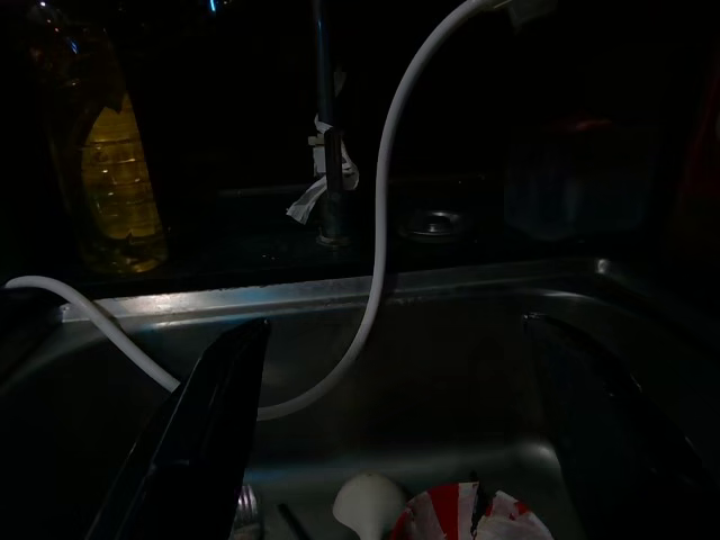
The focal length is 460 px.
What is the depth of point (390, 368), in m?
0.426
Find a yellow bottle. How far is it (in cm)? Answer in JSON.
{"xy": [124, 242], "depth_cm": 42.7}
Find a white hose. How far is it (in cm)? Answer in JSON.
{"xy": [451, 21], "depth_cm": 30.9}
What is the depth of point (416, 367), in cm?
42.8
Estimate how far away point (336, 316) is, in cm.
41.5
